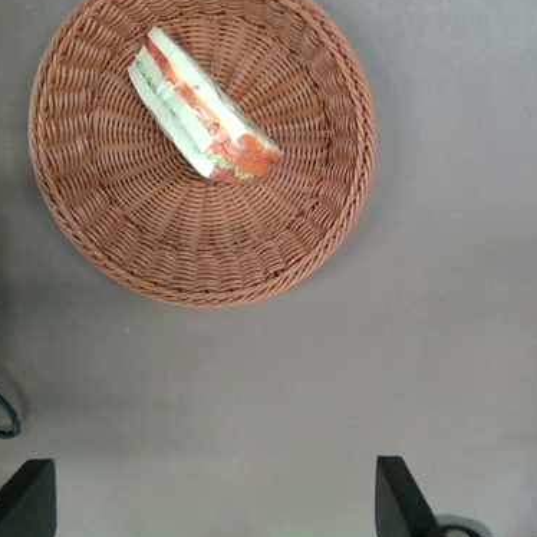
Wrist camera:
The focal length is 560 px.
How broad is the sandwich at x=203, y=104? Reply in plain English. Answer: roughly 5.4 cm
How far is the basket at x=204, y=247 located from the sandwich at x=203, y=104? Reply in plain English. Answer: Around 16.5 cm, point to point.
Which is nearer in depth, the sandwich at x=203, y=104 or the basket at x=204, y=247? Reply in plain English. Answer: Should be the sandwich.
